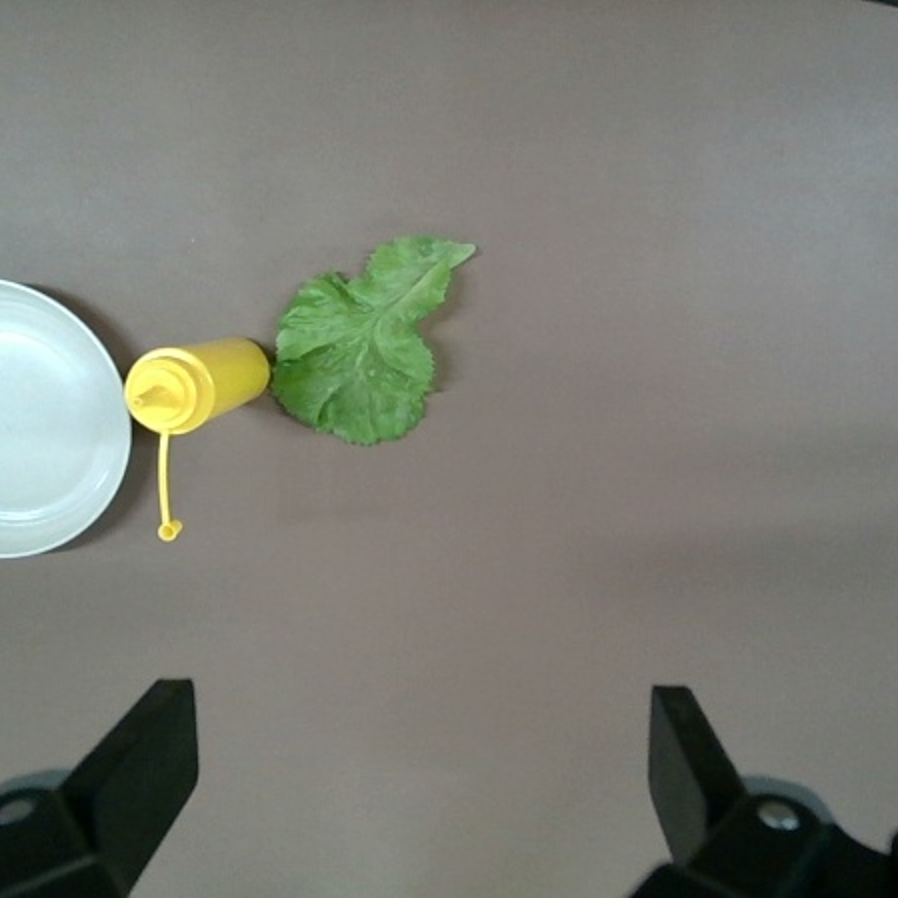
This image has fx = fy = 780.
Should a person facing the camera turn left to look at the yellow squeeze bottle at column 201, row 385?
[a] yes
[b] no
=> [b]
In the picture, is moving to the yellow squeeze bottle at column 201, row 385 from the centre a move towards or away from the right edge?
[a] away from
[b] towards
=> [a]
